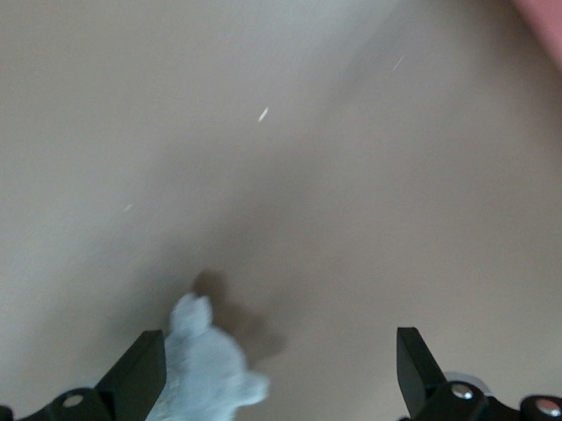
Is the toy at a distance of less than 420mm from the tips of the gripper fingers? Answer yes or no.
yes
